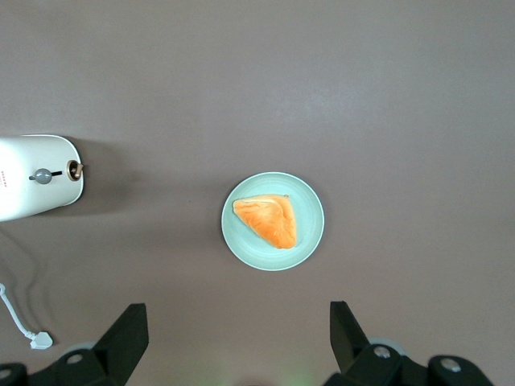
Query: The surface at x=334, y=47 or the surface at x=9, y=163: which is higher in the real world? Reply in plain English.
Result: It's the surface at x=9, y=163.
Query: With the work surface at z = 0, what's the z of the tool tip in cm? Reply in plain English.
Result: I'd estimate 46.4 centimeters.
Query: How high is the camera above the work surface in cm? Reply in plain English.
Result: It's 60.7 centimeters up.
